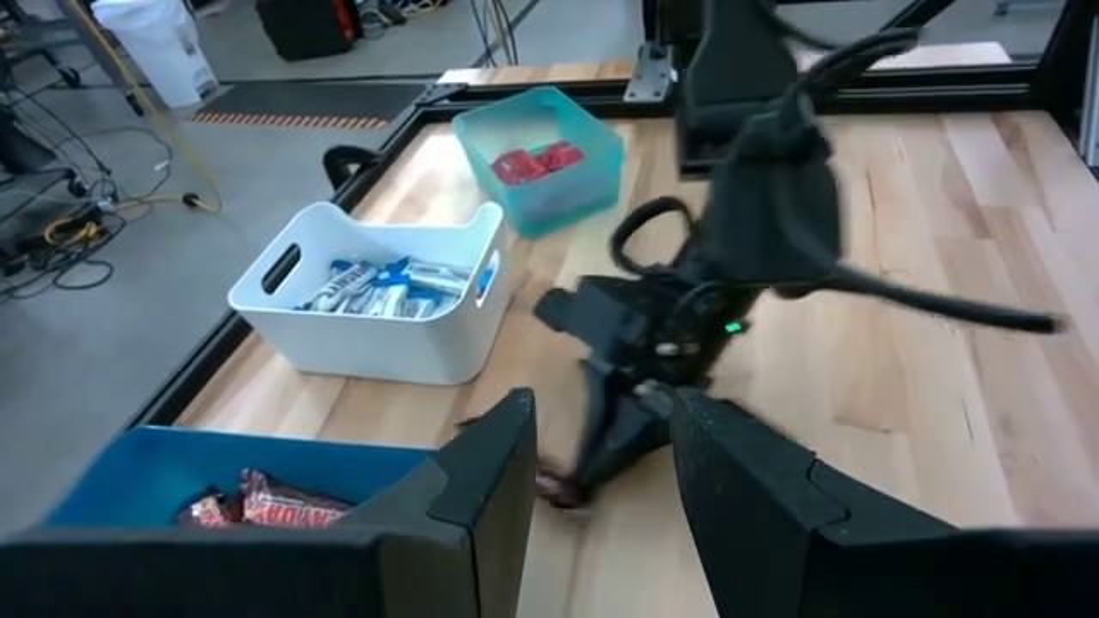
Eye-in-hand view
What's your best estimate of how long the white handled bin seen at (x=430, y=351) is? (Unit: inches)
The actual length of the white handled bin seen at (x=430, y=351) is close to 8.5 in.

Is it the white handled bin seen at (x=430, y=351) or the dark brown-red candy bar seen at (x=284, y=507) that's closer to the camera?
Looking at the white handled bin seen at (x=430, y=351) and the dark brown-red candy bar seen at (x=284, y=507), what sits nearer the lens is the dark brown-red candy bar.

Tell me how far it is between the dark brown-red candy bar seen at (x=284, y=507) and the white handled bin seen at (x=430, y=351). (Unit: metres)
The direct distance between the dark brown-red candy bar seen at (x=284, y=507) and the white handled bin seen at (x=430, y=351) works out to 0.133 m.

